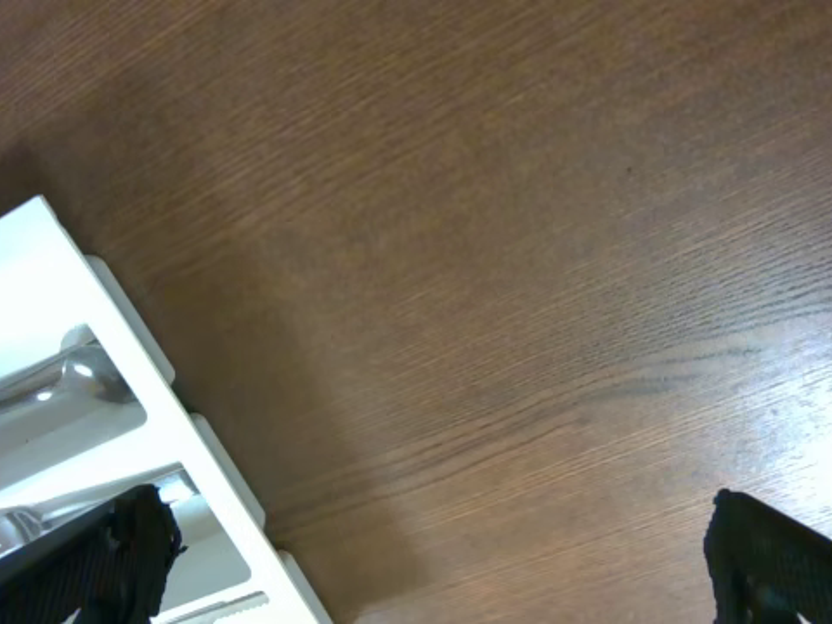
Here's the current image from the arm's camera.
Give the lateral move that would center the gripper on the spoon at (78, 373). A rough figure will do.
Left: 9 inches.
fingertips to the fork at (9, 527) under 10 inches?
No.
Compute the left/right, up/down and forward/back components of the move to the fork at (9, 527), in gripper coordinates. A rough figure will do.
Left: 12 inches; down: 9 inches; forward: 8 inches.
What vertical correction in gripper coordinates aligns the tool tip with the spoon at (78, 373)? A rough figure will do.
Down: 4 inches.
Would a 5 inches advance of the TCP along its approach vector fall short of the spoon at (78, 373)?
Yes.
